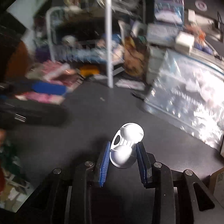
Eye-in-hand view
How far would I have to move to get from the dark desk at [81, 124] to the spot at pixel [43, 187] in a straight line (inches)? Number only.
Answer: 6.6
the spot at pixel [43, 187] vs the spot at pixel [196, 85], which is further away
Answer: spot at pixel [196, 85]
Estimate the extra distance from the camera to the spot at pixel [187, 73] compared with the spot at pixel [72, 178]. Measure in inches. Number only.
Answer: 4.9
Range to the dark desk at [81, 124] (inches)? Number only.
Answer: 8.4
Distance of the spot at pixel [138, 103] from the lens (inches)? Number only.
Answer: 10.0
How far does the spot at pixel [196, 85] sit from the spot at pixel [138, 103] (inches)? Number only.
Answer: 6.0
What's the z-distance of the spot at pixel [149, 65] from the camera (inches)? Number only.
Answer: 11.1
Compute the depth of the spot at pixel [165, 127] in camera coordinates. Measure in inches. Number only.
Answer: 7.7
